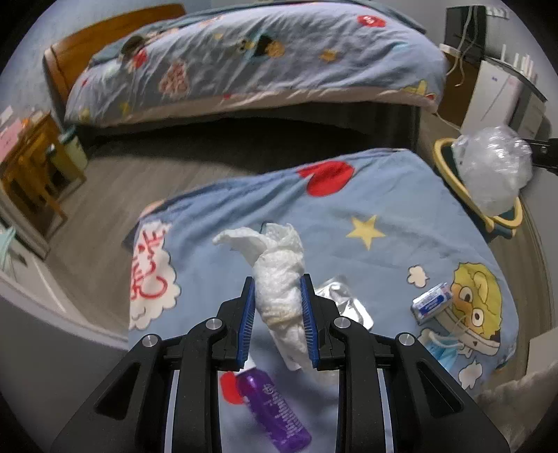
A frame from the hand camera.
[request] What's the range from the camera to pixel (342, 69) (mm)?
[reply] 390 mm
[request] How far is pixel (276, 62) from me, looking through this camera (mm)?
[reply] 452 mm
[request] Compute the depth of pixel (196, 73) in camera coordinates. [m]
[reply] 0.526 m
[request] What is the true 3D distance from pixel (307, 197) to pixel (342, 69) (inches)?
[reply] 14.6 in
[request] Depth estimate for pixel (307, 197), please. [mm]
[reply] 292 mm
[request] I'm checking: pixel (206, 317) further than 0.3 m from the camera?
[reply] no
